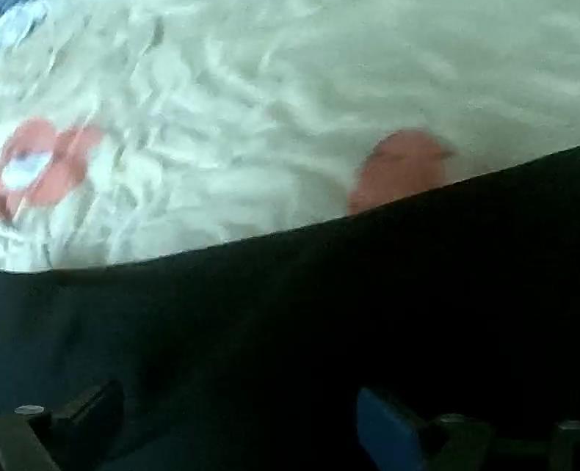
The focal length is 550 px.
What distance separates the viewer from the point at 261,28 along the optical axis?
35.7cm

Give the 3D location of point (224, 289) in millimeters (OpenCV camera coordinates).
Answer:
(-21, 17, 176)

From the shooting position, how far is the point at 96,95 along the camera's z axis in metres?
0.326

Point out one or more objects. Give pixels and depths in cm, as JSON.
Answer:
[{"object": "black pants", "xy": [327, 312], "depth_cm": 16.3}, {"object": "yellow floral bed", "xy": [180, 77], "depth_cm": 32.2}]

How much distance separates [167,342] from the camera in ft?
0.529

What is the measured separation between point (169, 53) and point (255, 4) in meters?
0.087

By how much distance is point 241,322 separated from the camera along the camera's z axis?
6.48 inches

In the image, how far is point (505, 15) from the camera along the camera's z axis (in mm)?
334

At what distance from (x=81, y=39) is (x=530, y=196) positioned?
36.9 centimetres

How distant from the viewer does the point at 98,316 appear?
0.558ft

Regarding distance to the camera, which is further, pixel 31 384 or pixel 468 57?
pixel 468 57

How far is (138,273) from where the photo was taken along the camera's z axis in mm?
187

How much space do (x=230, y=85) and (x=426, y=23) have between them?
0.140 meters

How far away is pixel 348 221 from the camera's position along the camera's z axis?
0.672 ft

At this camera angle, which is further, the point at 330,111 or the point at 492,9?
the point at 492,9

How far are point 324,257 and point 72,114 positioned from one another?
21.4 centimetres

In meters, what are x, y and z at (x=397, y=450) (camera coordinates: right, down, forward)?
(0.022, 0.042, 0.101)

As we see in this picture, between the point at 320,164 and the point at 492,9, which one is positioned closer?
the point at 320,164
